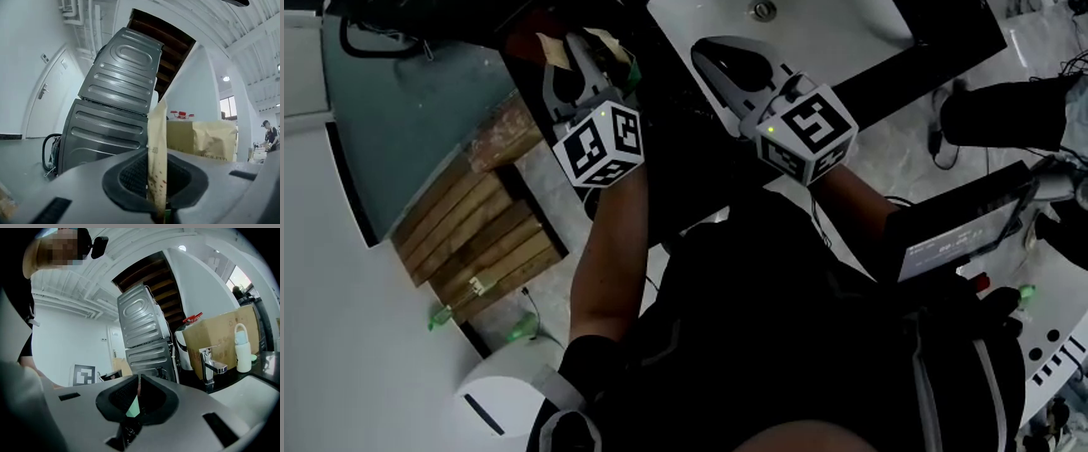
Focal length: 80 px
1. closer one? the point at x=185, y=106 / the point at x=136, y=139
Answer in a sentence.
It's the point at x=136, y=139.
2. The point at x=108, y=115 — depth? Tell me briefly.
Maybe 19.6 in.
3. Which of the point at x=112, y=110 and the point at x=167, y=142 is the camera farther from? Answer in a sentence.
The point at x=167, y=142 is the more distant one.
